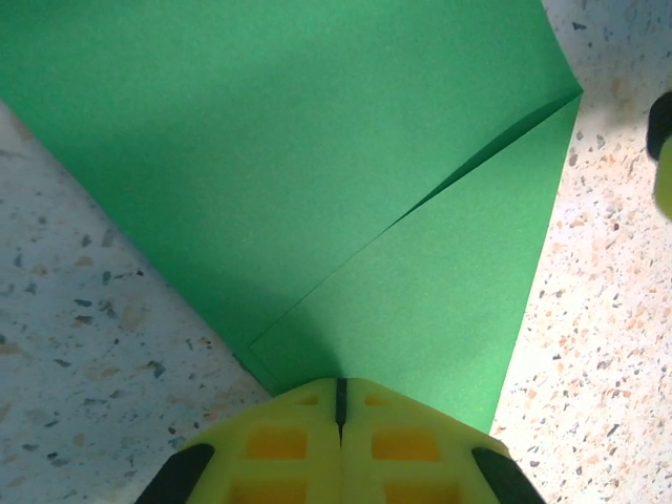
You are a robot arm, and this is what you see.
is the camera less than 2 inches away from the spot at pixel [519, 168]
No
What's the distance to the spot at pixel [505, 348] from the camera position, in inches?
4.3 inches
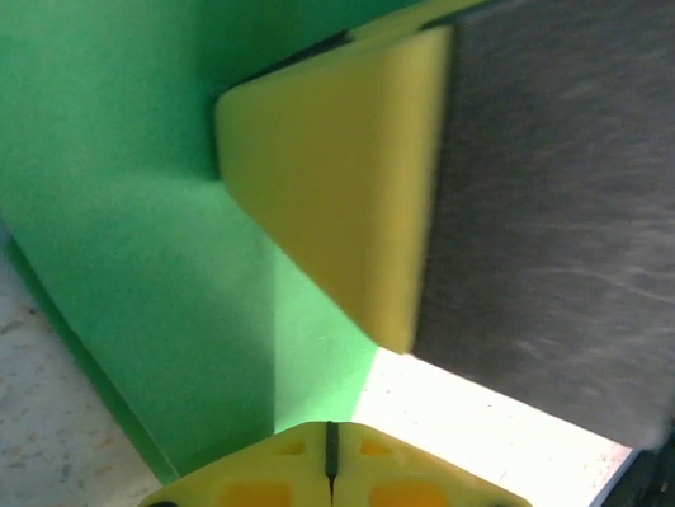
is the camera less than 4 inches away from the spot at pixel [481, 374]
Yes
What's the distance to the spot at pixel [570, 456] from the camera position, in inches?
9.9 inches
